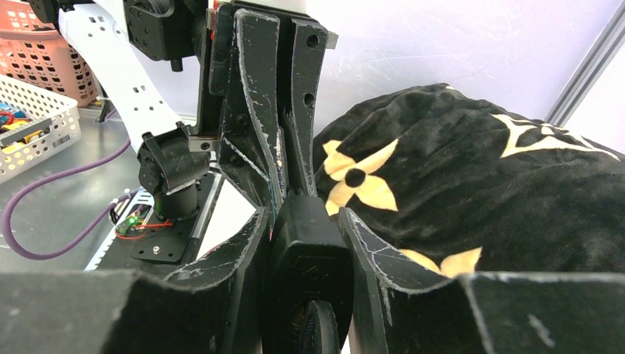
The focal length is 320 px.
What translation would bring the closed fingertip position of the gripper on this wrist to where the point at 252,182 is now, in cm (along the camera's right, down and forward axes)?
(-3.5, -1.4, 5.2)

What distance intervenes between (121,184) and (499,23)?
0.769 m

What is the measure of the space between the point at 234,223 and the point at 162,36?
1.049 ft

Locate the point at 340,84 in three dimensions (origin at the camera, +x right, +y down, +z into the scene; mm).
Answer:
(66, -207, 705)

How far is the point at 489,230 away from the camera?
376mm

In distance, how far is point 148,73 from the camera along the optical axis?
0.704 metres

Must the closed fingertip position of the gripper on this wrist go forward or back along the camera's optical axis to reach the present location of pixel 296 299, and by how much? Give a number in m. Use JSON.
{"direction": "back", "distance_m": 0.049}

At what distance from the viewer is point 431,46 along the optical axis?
2.137 ft

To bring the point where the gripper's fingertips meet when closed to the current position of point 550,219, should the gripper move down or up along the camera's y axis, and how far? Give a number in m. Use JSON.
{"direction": "down", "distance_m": 0.029}

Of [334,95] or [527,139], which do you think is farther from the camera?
[334,95]

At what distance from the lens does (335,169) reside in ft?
1.633

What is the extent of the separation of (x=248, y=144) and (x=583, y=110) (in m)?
0.804

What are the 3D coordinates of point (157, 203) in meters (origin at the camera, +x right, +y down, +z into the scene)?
(-0.227, 0.037, 0.469)

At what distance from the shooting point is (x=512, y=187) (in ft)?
1.232

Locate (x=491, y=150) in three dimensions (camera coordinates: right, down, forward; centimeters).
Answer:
(23.5, -3.6, 41.2)

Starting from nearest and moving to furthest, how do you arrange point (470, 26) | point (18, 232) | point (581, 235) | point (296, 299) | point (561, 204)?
point (296, 299)
point (581, 235)
point (561, 204)
point (18, 232)
point (470, 26)

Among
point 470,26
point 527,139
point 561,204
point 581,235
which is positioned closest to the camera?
point 581,235

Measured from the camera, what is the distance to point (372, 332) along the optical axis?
7.8cm

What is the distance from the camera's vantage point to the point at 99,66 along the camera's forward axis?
39.9 cm

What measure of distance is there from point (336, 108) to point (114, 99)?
1.519 feet

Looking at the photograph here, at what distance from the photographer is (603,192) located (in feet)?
1.138

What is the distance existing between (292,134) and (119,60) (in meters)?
0.353

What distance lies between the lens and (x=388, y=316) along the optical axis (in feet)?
0.205

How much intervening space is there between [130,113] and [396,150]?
1.172 ft

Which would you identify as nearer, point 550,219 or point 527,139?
point 550,219

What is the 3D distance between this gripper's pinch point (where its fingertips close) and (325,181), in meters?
0.366
